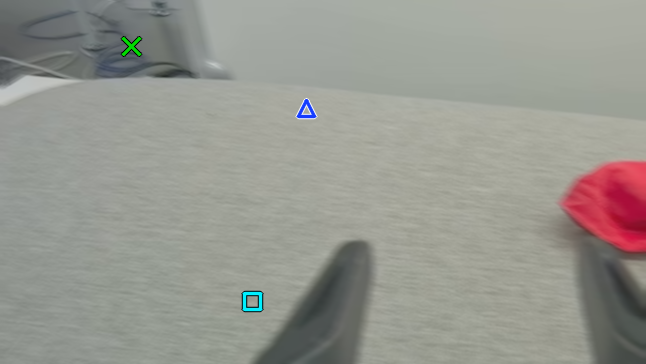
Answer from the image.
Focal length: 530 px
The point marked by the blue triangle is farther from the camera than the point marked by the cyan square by 6 inches.
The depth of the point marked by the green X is 57 inches.
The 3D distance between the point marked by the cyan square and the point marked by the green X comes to 53 inches.
